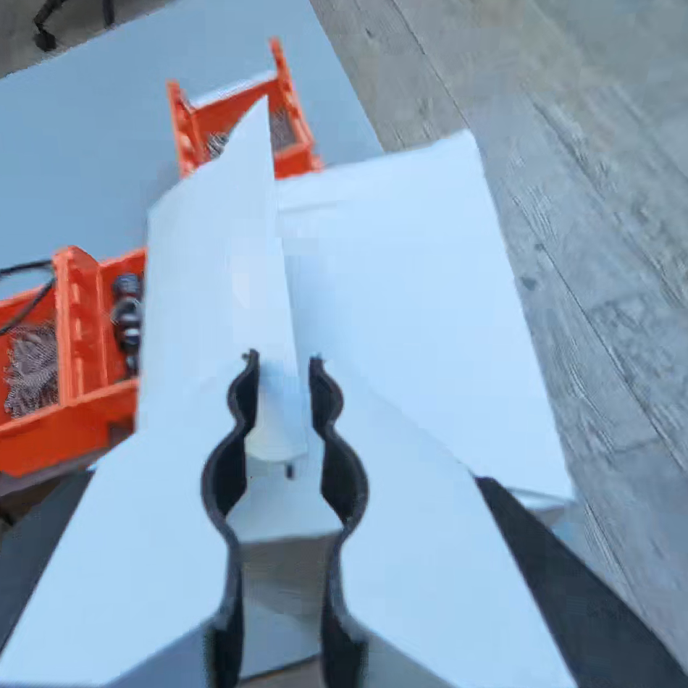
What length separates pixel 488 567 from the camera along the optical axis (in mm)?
77

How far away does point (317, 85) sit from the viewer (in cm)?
60.4

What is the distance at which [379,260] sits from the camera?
0.686 ft

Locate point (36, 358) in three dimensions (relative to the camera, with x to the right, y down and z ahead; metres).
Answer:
(-0.260, 0.014, 0.466)

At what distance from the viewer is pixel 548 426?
169 millimetres

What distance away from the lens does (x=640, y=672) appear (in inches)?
2.57

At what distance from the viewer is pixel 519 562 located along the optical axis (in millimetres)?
79

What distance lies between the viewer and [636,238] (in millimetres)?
1342

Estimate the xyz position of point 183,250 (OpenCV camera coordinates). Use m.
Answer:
(-0.059, -0.032, 0.210)

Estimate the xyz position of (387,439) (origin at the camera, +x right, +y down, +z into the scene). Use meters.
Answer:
(0.007, 0.018, 0.102)

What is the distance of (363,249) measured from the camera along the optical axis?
213mm

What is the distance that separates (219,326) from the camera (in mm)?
175
